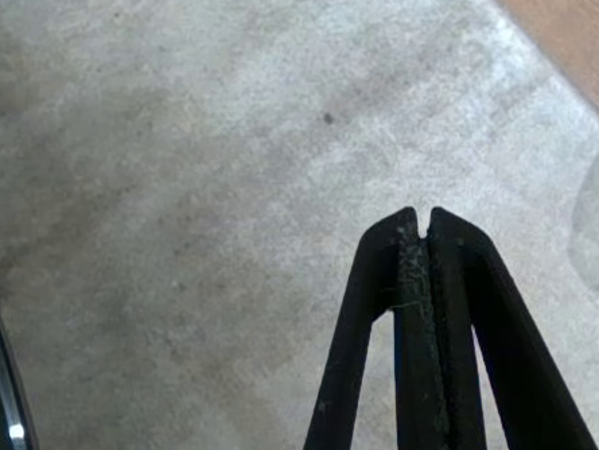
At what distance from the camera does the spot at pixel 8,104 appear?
82.4 centimeters
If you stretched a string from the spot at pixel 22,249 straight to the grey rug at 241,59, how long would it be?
25.9 centimeters
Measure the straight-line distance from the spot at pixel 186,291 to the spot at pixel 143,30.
25.5 centimeters
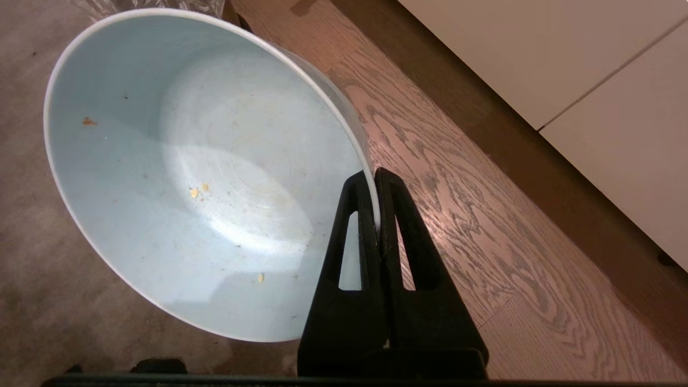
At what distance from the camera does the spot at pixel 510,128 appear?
74.9 centimeters
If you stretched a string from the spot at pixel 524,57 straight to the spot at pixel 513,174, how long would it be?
26.8 centimeters
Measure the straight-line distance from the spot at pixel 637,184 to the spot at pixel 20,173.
117.7 centimeters
